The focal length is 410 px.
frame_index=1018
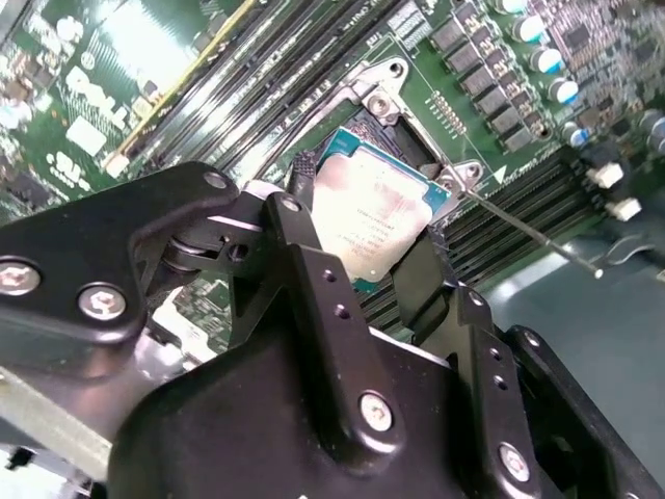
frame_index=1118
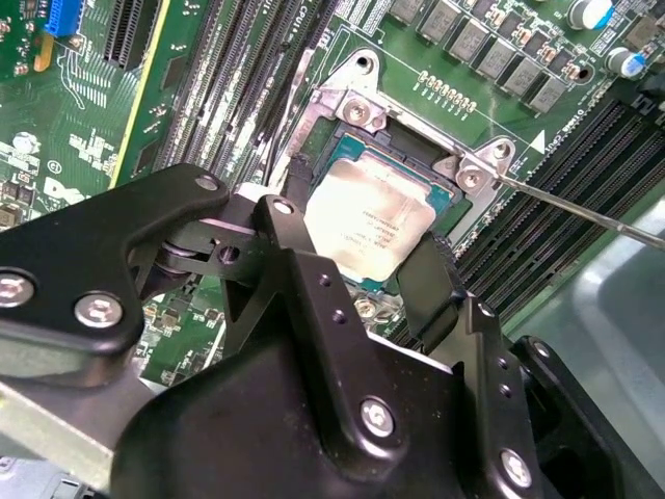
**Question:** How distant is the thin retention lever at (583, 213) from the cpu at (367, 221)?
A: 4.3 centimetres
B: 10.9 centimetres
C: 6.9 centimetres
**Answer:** C: 6.9 centimetres

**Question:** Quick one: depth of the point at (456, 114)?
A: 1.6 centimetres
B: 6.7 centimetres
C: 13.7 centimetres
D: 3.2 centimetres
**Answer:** C: 13.7 centimetres

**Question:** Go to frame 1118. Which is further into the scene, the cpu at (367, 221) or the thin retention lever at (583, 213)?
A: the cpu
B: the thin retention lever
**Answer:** A: the cpu

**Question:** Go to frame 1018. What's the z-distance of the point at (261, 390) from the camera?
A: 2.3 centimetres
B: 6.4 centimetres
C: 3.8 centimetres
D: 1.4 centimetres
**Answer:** B: 6.4 centimetres

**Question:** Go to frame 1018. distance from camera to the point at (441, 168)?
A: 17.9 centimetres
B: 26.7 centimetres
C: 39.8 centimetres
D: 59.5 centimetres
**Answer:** A: 17.9 centimetres

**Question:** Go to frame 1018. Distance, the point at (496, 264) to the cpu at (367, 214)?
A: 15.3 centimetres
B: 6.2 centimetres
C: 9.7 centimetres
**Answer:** C: 9.7 centimetres

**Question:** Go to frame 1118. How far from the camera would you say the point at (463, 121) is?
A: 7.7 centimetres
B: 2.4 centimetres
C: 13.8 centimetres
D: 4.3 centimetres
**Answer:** C: 13.8 centimetres

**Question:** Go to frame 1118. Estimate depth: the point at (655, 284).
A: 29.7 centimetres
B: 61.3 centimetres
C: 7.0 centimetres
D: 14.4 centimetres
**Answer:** D: 14.4 centimetres

